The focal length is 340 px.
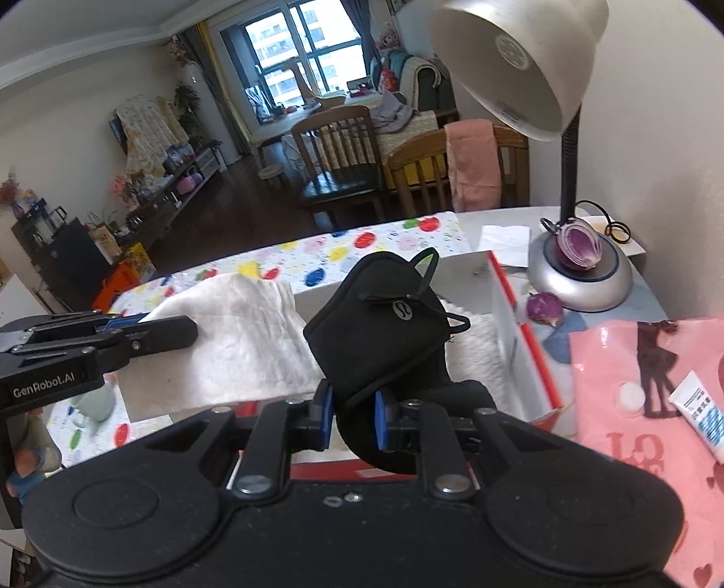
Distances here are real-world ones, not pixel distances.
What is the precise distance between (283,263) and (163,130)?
3.807 meters

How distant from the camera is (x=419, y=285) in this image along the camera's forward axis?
16.7 centimetres

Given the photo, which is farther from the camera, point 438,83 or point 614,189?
point 438,83

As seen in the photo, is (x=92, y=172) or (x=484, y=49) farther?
(x=92, y=172)

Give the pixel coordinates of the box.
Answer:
(507, 326)

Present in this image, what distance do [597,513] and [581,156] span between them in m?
0.765

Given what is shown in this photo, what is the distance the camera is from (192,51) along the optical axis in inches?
127.71

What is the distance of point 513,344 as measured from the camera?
322 mm

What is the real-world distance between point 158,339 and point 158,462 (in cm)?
10.1

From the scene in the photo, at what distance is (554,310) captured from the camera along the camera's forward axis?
14.77 inches

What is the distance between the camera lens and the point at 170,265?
260.7cm

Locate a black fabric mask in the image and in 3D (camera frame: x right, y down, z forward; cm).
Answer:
(389, 326), at (1.6, 0.8, 15.6)

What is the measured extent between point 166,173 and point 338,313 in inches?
160.40

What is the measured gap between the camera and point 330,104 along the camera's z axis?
3.572m

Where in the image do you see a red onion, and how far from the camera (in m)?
[582, 247], 0.365 m

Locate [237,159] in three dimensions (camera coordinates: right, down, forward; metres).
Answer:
(-1.677, -2.122, 4.289)

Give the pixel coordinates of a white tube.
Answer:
(702,416)

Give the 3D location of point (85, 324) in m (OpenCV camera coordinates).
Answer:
(-0.170, 0.010, 0.163)

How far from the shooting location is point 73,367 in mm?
100

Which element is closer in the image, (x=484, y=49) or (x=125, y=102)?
(x=484, y=49)

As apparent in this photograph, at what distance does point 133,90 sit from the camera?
8.760ft

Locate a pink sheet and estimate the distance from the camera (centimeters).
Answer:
(634,385), 27.2 centimeters
